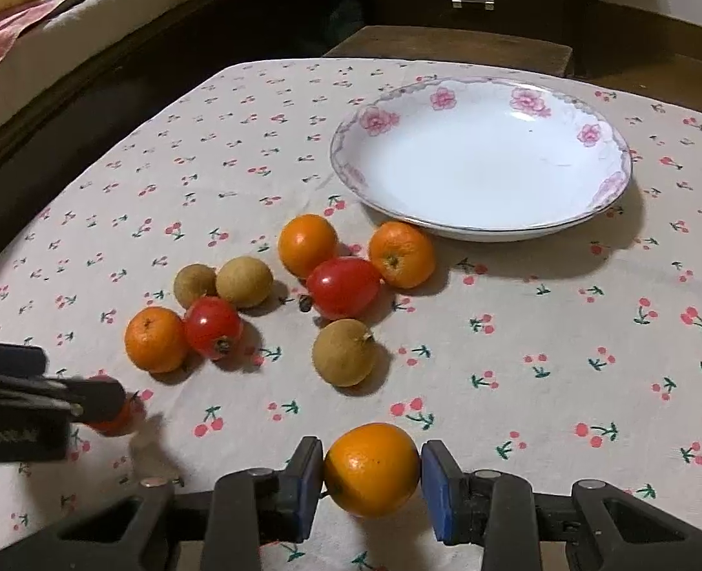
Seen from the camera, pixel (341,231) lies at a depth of 28.5 cm.
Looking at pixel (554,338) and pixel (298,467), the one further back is pixel (554,338).
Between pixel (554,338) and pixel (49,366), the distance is 28.5 cm.
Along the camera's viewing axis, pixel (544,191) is 27.7 cm out.
